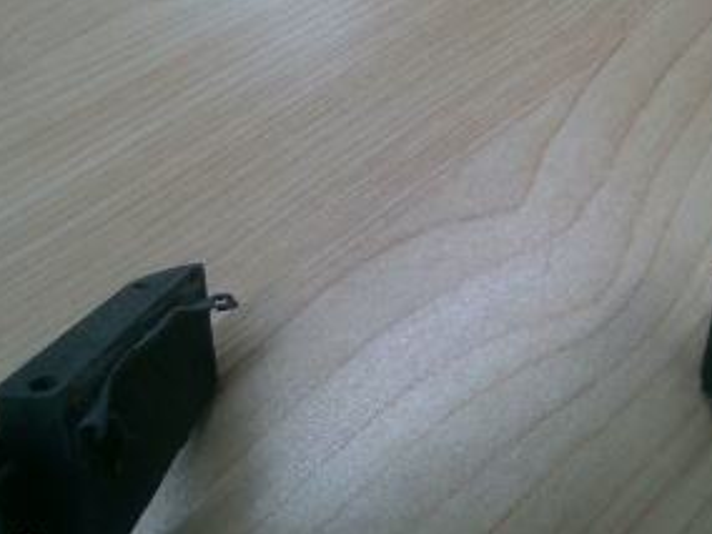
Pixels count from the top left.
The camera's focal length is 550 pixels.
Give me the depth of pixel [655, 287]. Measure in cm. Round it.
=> ~10cm.
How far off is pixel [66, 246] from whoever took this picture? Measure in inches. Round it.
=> ~5in.
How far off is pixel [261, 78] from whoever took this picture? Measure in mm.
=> ~133mm.
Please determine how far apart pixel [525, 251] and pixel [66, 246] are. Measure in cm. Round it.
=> ~9cm.
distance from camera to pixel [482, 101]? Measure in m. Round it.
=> ~0.13m.
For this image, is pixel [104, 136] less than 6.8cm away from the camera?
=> No.
